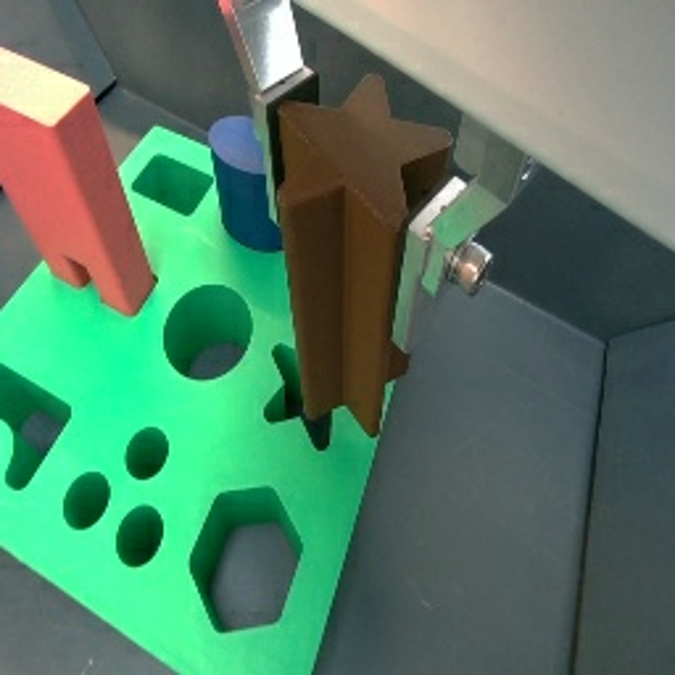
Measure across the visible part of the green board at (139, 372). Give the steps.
Physical size ≈ 22.6 cm
Endpoints: (21, 288), (352, 524)
Size in the image = √((352 − 21)² + (524 − 288)²) = 407 px
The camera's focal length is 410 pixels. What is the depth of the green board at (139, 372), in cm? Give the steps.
Depth = focal length × physical size ÷ size in the image = 410 × 22.6 ÷ 407 = 22.8 cm
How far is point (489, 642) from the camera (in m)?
0.230
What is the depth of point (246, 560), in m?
0.240
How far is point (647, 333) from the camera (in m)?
0.297
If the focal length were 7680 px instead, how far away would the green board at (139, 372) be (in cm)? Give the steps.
Depth = focal length × physical size ÷ size in the image = 7680 × 22.6 ÷ 407 = 426.5 cm
